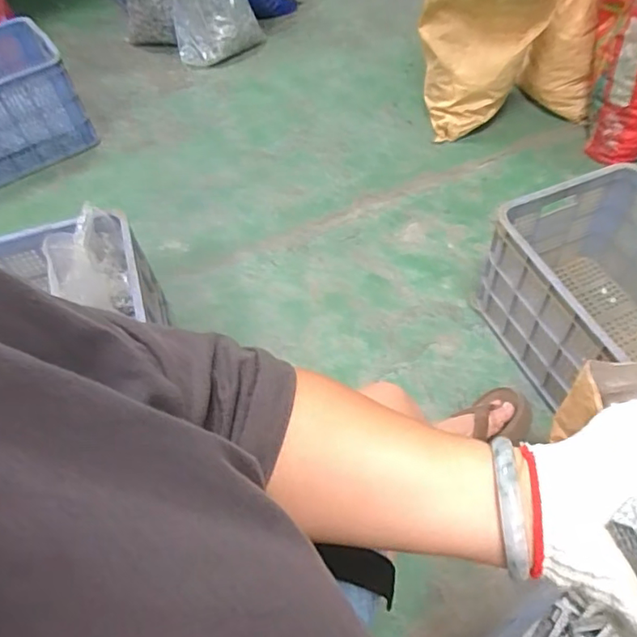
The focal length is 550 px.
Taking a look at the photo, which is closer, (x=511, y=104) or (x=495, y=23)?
(x=495, y=23)

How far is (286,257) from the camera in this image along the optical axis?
1.39 m

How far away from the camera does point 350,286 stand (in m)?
1.31

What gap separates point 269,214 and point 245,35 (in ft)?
2.92

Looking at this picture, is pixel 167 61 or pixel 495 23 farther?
pixel 167 61

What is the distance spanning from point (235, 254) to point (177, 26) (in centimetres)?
100.7

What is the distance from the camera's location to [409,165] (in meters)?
1.53

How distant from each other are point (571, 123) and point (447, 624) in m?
1.38

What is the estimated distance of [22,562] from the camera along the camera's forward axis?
0.474ft

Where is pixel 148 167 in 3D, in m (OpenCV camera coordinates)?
(-0.511, -0.458, 1.655)

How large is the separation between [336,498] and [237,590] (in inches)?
4.15

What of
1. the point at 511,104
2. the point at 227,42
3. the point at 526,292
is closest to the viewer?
the point at 526,292

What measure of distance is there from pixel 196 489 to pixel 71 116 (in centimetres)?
168.4

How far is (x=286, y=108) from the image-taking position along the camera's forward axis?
5.520 ft

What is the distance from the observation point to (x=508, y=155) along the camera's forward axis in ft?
5.02

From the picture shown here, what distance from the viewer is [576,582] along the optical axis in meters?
0.26

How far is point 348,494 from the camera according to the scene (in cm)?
28.1

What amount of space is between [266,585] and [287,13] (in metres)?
2.29

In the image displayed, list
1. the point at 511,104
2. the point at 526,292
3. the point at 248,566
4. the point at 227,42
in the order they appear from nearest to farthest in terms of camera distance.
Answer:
the point at 248,566 < the point at 526,292 < the point at 511,104 < the point at 227,42

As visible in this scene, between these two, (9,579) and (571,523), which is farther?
(571,523)

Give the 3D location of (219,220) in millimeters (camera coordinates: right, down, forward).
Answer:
(-269, -272, 1507)

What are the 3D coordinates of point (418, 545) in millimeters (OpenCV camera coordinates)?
(51, 113, 283)

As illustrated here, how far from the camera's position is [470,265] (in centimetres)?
128.9
